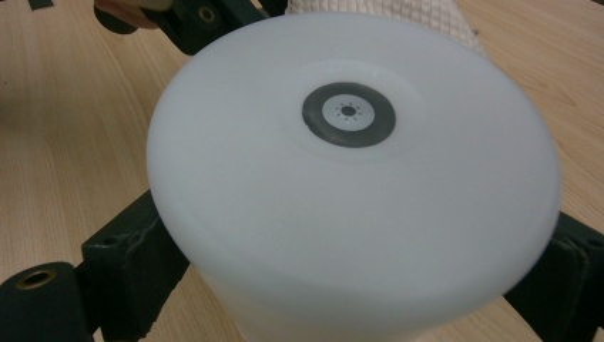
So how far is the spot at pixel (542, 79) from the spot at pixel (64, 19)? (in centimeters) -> 46.0 cm
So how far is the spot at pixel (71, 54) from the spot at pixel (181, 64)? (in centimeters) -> 10.6 cm
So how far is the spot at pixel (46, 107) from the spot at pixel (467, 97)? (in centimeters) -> 29.5 cm
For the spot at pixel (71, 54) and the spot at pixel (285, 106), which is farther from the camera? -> the spot at pixel (71, 54)
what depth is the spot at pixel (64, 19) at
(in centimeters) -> 31.7 cm
